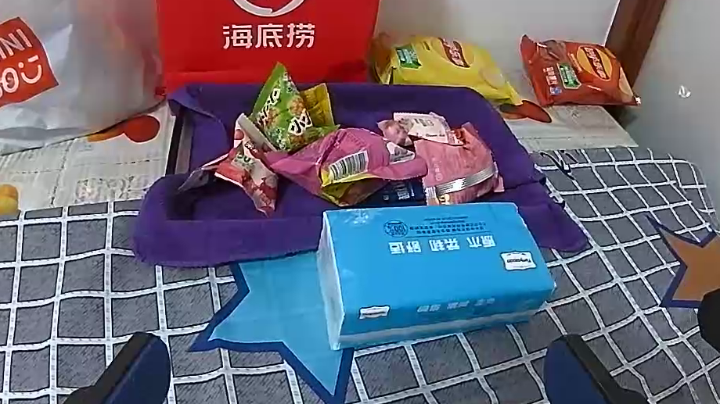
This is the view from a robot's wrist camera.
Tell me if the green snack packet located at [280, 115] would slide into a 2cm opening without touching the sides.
no
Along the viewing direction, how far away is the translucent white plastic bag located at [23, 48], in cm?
35.6cm
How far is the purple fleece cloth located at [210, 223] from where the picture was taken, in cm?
34.3cm
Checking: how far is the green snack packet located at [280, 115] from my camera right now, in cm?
40.7cm
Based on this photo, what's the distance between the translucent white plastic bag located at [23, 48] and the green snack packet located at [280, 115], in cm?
26.2cm
